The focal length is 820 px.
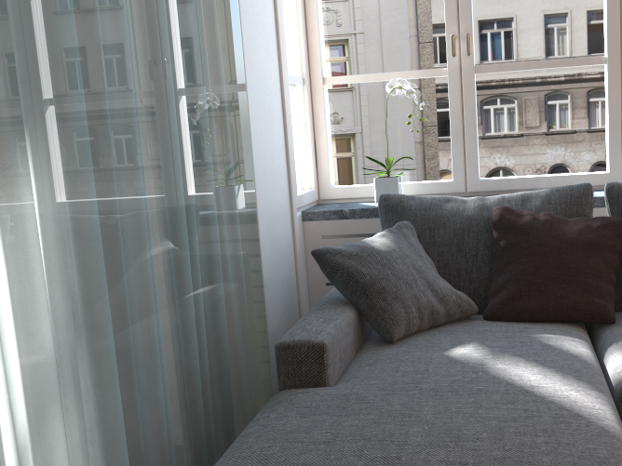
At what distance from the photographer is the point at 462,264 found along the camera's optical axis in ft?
9.93

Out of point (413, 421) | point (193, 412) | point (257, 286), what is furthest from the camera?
point (257, 286)

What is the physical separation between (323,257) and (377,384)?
0.66 meters

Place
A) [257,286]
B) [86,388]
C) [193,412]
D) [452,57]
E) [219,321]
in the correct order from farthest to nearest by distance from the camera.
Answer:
[452,57]
[257,286]
[219,321]
[193,412]
[86,388]

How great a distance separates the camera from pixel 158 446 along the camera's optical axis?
207cm

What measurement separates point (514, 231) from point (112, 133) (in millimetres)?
1582

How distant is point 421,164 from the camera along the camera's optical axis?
197 ft

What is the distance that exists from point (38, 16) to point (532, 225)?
1881 mm

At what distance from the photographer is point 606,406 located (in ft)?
6.55

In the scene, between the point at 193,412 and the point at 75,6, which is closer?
the point at 75,6

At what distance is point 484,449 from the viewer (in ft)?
5.69

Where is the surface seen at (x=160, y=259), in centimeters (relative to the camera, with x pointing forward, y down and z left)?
(214, 7, 38)

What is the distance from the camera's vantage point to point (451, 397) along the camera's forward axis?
2.09m

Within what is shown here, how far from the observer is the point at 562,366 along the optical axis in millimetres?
2299

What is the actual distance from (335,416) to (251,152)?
1.20 m

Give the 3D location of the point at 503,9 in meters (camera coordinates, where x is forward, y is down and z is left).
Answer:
(57.15, -15.55, -13.39)

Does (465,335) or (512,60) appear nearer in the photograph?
(465,335)

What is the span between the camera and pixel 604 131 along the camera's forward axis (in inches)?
2149

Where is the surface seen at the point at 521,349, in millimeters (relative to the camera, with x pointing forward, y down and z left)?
(2484, 358, -649)

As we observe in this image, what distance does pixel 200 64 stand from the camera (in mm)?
2492

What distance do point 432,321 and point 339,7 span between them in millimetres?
60557

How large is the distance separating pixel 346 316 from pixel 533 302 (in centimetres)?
67

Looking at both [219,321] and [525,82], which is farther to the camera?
[525,82]
